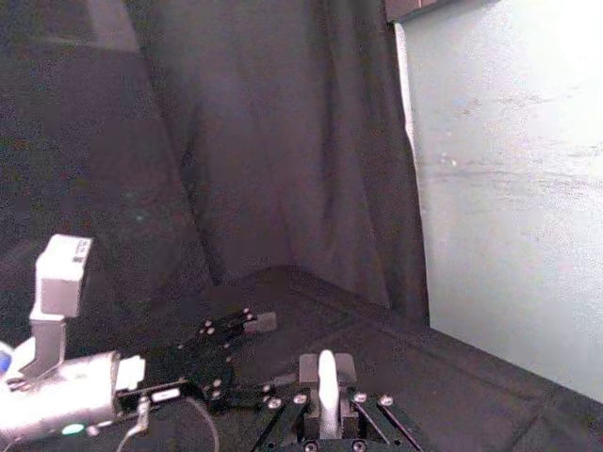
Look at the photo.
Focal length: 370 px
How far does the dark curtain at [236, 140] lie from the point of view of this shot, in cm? approx. 77.1 centimetres
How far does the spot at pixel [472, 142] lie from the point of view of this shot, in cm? approx. 71.9 centimetres
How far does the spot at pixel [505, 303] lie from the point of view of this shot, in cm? approx. 75.9 centimetres
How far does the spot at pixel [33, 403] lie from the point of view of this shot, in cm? approx. 28.2 centimetres
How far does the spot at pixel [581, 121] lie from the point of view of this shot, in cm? approx. 56.3 centimetres
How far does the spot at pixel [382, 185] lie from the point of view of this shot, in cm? approx. 84.5 centimetres
